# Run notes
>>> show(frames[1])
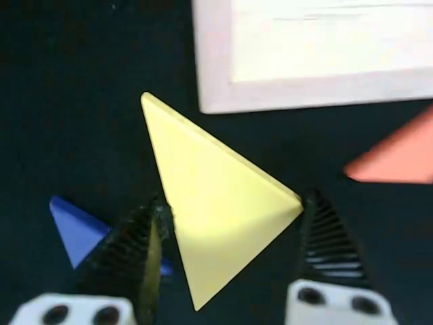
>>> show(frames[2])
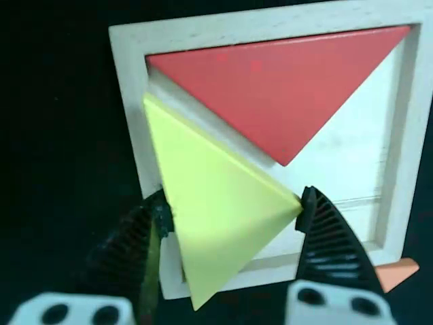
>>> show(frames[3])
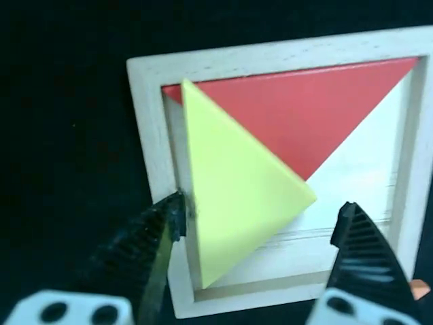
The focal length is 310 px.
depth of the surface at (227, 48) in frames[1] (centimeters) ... 11
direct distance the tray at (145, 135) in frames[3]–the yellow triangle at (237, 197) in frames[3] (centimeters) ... 5
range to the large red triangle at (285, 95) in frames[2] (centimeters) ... 13
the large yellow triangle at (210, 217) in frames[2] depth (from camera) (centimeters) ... 12
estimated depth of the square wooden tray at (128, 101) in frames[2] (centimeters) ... 12
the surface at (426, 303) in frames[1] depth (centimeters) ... 19
